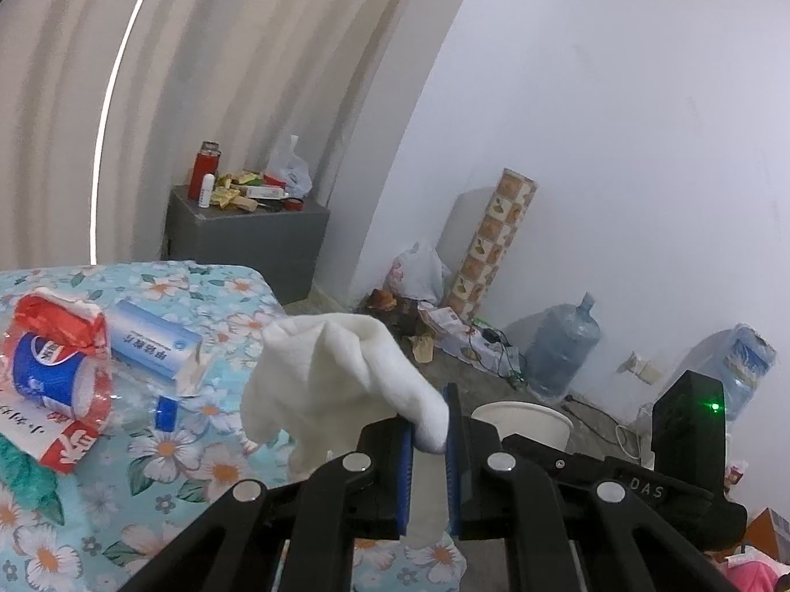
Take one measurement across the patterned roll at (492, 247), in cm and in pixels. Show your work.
Physical size: about 15.9 cm
Opposite edges: (472, 238), (505, 253)
Size in the image = sqrt((505 - 472)^2 + (253 - 238)^2) = 36 px
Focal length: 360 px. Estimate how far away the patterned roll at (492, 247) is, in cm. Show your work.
Depth = focal length * physical size / size in the image = 360 * 15.9 / 36 = 159.0 cm
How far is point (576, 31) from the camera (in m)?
1.219
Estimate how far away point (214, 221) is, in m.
0.853
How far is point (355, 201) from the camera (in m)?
1.366
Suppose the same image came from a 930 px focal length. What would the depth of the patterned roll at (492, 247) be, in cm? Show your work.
Depth = focal length * physical size / size in the image = 930 * 15.9 / 36 = 410.8 cm
